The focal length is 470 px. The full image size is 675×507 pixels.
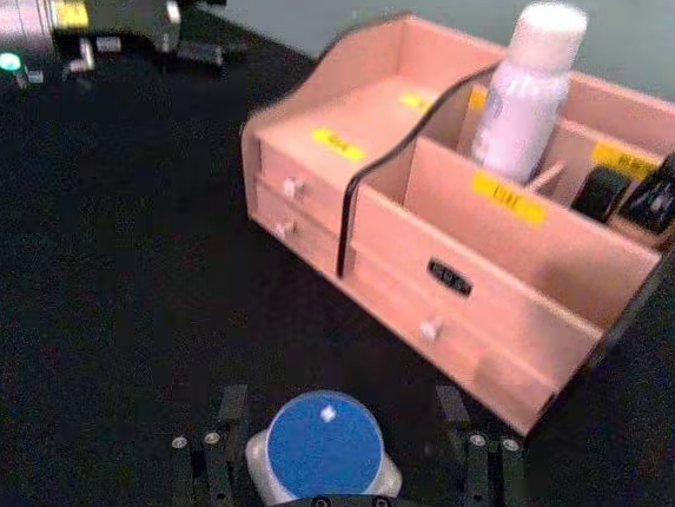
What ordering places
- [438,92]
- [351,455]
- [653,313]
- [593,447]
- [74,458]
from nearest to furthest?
[351,455] → [74,458] → [593,447] → [653,313] → [438,92]

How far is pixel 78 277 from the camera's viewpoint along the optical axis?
34.4 centimetres

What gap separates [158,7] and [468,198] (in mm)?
298

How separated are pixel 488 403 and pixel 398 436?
61 mm

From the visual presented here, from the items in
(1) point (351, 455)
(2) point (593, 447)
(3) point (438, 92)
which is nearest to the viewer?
(1) point (351, 455)

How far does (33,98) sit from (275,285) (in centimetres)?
42.6

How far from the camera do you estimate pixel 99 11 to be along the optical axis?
361 mm

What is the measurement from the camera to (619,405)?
300 mm

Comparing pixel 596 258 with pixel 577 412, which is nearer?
pixel 596 258

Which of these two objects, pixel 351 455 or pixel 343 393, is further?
pixel 343 393

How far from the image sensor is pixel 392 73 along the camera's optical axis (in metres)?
0.44

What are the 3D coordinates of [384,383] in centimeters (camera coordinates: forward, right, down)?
(29.9, 3.0, 8.3)

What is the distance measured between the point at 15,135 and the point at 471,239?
1.573ft

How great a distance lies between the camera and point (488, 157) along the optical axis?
0.979 feet

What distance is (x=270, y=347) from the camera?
312 millimetres

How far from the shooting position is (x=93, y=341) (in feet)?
1.00

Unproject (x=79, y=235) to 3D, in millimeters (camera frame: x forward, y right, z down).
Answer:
(377, -215, -15)

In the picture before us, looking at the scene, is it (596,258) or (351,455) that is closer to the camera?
(351,455)

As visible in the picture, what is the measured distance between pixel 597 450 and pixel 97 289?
349 millimetres

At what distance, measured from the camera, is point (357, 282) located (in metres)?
0.35

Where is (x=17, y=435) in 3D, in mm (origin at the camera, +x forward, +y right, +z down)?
(258, -185, 105)

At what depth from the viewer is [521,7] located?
458 mm

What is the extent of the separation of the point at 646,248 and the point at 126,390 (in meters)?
0.31
